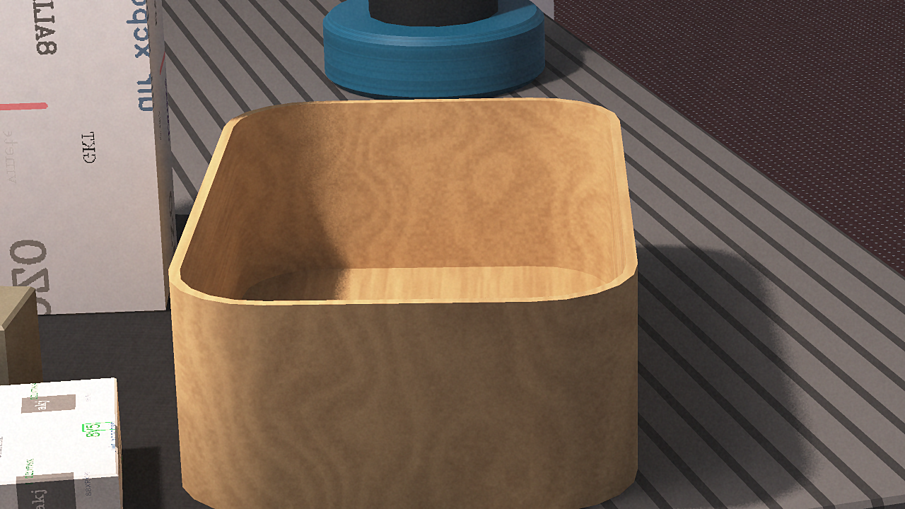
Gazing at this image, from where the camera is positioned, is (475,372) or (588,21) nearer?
(475,372)

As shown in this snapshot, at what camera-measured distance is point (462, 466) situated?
842 mm

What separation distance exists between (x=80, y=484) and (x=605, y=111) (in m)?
0.306

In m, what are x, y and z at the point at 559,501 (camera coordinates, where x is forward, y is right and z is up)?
(0.846, 0.035, -0.082)

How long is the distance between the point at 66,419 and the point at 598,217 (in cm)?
27.3

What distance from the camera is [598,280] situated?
1.050 metres

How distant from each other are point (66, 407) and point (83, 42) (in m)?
0.186

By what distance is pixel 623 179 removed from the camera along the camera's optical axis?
3.086ft

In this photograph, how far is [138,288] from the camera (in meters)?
1.032

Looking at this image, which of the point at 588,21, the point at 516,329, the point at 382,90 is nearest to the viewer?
the point at 516,329

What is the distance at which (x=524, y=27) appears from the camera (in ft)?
4.364

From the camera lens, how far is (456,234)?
1064 mm

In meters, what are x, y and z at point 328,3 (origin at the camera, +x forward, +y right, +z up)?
(1.527, -0.074, 0.150)

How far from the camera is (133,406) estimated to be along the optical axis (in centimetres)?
94.3

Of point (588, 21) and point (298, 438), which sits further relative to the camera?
point (588, 21)

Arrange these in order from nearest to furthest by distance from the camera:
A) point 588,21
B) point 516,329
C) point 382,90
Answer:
1. point 516,329
2. point 382,90
3. point 588,21

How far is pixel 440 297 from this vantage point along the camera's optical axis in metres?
1.035

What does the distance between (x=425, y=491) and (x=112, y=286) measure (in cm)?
23.5

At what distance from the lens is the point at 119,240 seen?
102.5 centimetres

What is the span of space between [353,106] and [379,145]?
19 millimetres

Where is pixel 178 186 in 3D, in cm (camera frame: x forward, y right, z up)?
(119.4, -12.8, 3.2)

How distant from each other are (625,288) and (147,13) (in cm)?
26.0
